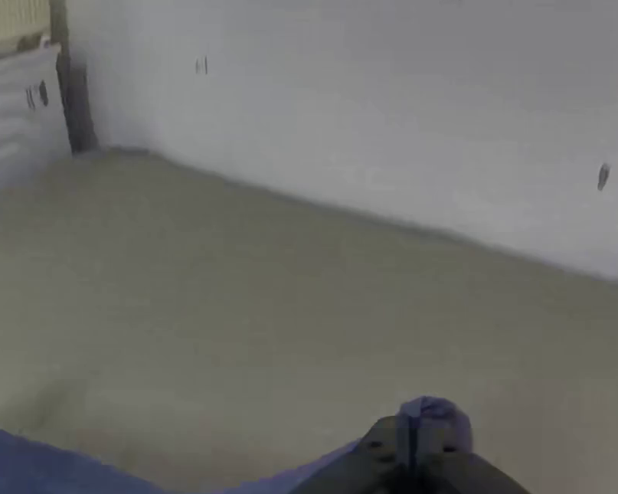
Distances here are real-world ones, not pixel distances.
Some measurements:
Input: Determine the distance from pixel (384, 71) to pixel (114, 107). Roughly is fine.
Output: Around 99 cm, point to point.
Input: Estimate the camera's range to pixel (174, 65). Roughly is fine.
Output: Somewhere near 112 cm.
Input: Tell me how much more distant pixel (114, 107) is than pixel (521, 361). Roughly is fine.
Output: Estimated 80 cm.
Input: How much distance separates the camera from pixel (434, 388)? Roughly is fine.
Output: Pixel (434, 388) sits about 53 cm away.
